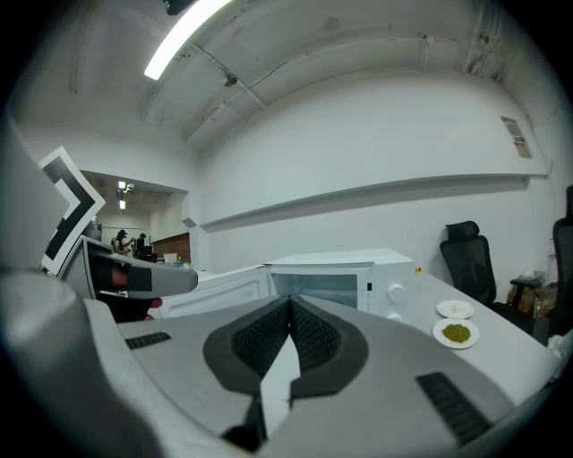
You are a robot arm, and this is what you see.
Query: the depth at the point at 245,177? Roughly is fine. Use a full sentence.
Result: The point at 245,177 is at a depth of 1.74 m.
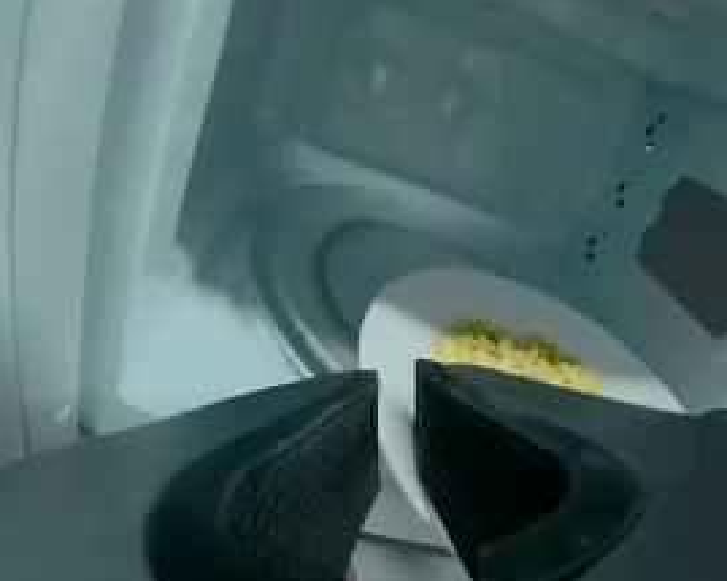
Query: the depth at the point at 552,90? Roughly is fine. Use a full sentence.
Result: The point at 552,90 is at a depth of 0.32 m.
